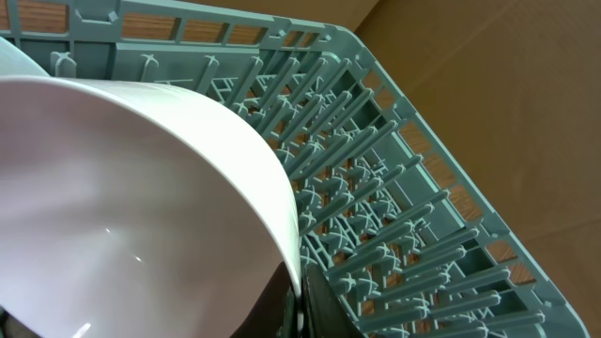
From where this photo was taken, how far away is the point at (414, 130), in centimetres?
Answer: Depth: 41.5 centimetres.
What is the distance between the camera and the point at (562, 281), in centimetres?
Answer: It's about 56.3 centimetres away.
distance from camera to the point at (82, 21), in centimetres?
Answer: Roughly 22.6 centimetres from the viewpoint.
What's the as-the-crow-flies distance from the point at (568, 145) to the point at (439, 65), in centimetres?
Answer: Looks like 26.4 centimetres.
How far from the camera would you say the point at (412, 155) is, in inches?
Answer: Roughly 16.7 inches.
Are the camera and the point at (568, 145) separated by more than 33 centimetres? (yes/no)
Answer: Yes
